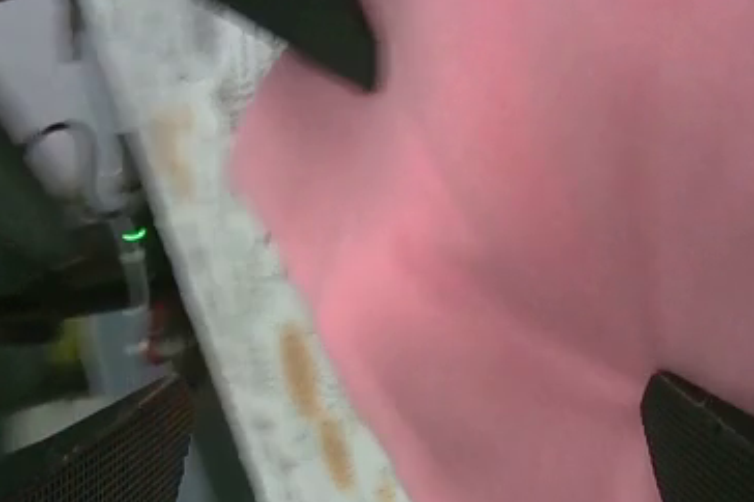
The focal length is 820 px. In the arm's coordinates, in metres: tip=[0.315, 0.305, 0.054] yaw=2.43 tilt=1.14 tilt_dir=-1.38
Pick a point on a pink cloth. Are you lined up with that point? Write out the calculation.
Pink cloth: at (730, 115)
Where the gripper would land, going straight down: (561, 358)
Gap right in the image ~ 0.035 m
Gap up in the image ~ 0.050 m
Image right, in the arm's axes = (cos(yaw), sin(yaw)) = (cos(2.43), sin(2.43)) = (-0.757, 0.653)
Image up, in the arm's axes = (-sin(yaw), cos(yaw)) = (-0.653, -0.757)
Move = gap right * image right + gap up * image up = 0.035 * (-0.757, 0.653) + 0.050 * (-0.653, -0.757) = (-0.059, -0.015) m
Goal = tip + move = (0.315, 0.305) + (-0.059, -0.015) = (0.256, 0.290) m
Distance to move = sqrt((-0.059)**2 + (-0.015)**2) = 0.061 m
Lined up (within 0.02 m)? 0.061 >= 0.02, so no
